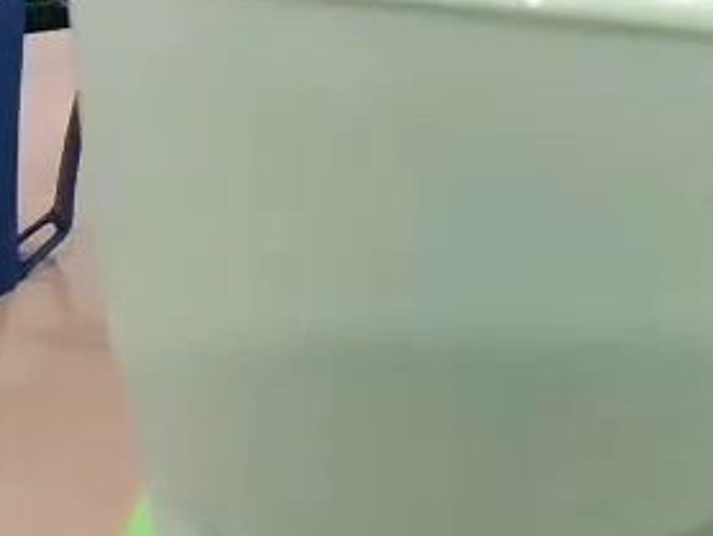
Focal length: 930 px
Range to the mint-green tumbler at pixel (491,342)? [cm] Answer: 6.2
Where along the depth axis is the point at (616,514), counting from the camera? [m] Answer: 0.071
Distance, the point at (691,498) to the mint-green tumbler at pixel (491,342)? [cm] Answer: 2.6
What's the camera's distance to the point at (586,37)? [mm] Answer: 51
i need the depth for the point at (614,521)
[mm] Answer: 71
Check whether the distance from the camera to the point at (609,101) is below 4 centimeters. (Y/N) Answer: N
